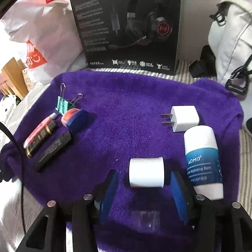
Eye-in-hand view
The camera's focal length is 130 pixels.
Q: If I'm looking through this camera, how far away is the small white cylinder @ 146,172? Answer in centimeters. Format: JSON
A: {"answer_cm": 10.9}
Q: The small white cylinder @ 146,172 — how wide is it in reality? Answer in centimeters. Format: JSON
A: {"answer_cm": 3.2}
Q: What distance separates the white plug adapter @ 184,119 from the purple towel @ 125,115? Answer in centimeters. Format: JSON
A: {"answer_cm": 8.1}
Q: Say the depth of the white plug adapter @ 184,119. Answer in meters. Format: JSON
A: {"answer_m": 0.137}
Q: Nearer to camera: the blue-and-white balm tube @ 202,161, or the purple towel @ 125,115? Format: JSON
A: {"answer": "blue-and-white balm tube"}
